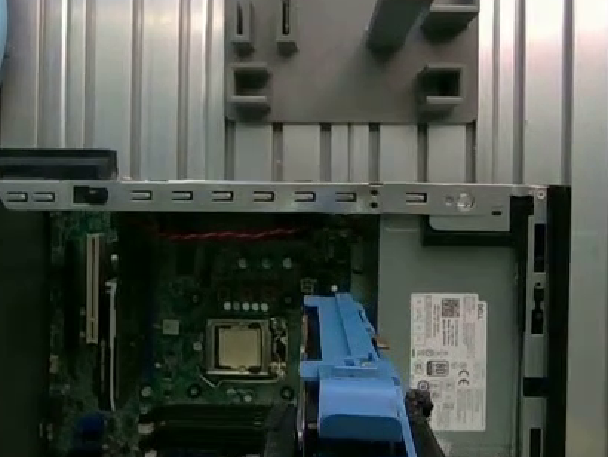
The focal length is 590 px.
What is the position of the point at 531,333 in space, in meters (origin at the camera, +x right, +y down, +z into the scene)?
(0.124, 0.057, 0.320)

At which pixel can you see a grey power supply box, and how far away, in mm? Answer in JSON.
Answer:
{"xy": [448, 355], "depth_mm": 331}

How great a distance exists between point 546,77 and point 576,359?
234 millimetres

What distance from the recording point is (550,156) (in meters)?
0.477

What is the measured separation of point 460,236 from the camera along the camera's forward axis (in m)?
0.327

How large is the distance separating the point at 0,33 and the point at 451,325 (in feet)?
1.301

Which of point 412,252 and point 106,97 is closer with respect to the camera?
point 412,252

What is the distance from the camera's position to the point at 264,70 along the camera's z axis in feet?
1.445

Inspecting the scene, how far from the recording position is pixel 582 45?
1.546ft

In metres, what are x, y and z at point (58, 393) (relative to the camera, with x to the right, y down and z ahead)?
(-0.199, 0.134, 0.482)

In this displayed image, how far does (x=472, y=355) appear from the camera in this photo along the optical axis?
33.1 cm

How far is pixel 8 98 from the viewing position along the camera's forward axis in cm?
48.6

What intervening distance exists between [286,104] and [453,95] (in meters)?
0.132

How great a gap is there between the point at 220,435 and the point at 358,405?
1.227 ft

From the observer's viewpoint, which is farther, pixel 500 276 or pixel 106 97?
pixel 106 97

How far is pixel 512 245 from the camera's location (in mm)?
325

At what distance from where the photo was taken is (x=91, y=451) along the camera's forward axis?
480 millimetres
